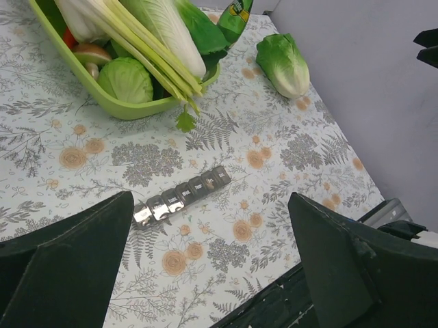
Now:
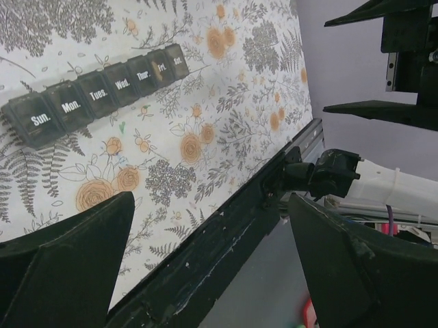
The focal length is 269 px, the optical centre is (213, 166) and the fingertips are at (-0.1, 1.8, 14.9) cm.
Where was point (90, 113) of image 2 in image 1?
[168, 210]
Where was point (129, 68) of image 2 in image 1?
[189, 184]
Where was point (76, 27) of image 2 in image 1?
[164, 170]
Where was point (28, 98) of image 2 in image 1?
[139, 205]
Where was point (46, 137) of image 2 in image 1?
[147, 225]
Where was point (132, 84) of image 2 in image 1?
[192, 192]
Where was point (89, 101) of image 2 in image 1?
[168, 204]
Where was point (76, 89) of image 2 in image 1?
[161, 198]
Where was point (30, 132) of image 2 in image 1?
[140, 222]
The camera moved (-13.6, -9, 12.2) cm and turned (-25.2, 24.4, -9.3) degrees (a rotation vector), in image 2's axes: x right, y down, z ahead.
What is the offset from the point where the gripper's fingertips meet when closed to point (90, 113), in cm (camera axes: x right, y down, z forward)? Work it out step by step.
Same point in image 1: (168, 210)
Lens distortion: small
With the camera's turn undone = (168, 210) rotated by (25.2, -24.4, 9.3) degrees = (29, 63)
Disparity in x = 29 − 90 = -61 px
Pixels from centre = 29 − 213 = -184 px
Depth = (focal length × move right − pixels from centre × move ahead) ÷ disparity = (269 × (-13.6) − (-184) × 12.2) ÷ (-61) = (-3658.4 − (-2244.8)) ÷ (-61) = -1413.6 ÷ (-61) = 23.2 cm
Right of the camera = (x − centre x) × depth ÷ focal length = (90 − 213) × 23.2 ÷ 269 = -10.6 cm
Down from the camera = (y − centre y) × depth ÷ focal length = (113 − 166) × 23.2 ÷ 269 = -4.6 cm
Offset = (right, down, depth) − fingertips = (-10.6, -4.6, 23.2) − (-0.1, 1.8, 14.9) = (-10.5, -6.4, 8.3) cm
Between the fingers? no
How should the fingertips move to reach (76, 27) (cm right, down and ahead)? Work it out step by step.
Same point in image 1: (164, 170)
Lens distortion: small
With the camera's turn undone = (164, 170) rotated by (25.2, -24.4, 9.3) degrees = (21, 6)
Disparity in x = 21 − 76 = -55 px
Pixels from centre = 21 − 213 = -192 px
Depth = (focal length × move right − pixels from centre × move ahead) ÷ disparity = (269 × (-13.6) − (-192) × 12.2) ÷ (-55) = (-3658.4 − (-2342.4)) ÷ (-55) = -1316 ÷ (-55) = 23.9 cm
Right of the camera ≈ -12.3 cm
Down from the camera ≈ -12.5 cm
Offset = (right, down, depth) − fingertips = (-12.3, -12.5, 23.9) − (-0.1, 1.8, 14.9) = (-12.2, -14.3, 9.0) cm
Between the fingers? no
